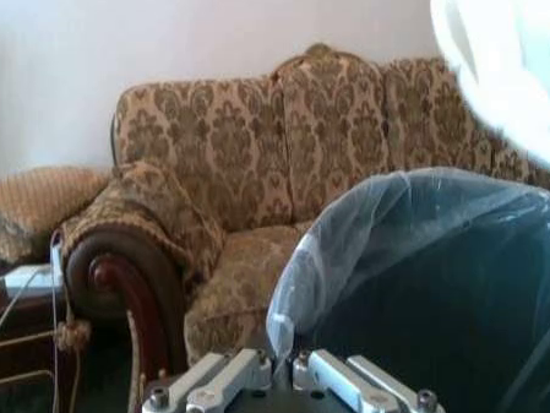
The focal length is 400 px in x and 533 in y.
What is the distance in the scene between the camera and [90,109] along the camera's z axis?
1.914 meters

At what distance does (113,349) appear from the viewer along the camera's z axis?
127.6 cm

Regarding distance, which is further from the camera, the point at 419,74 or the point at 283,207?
the point at 419,74

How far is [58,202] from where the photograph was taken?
148.4 centimetres

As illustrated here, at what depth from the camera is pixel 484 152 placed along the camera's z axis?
2.119 meters

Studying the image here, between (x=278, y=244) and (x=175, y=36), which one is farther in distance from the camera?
(x=175, y=36)

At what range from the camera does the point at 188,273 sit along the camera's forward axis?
4.282ft

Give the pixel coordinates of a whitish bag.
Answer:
(474, 320)

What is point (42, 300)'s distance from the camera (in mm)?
1190

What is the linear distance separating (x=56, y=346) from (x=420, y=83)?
71.95 inches

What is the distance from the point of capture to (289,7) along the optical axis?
2131 mm

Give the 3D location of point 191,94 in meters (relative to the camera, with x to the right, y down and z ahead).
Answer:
(-0.380, -0.377, 1.775)

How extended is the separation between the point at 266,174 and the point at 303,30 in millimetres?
709

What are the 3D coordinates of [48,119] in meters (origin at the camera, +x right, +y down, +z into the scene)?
(-1.100, -0.316, 1.867)

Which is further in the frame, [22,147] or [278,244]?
[22,147]

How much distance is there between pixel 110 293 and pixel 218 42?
1232mm

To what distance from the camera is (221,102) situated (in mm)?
1805

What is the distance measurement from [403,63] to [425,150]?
35.4 cm
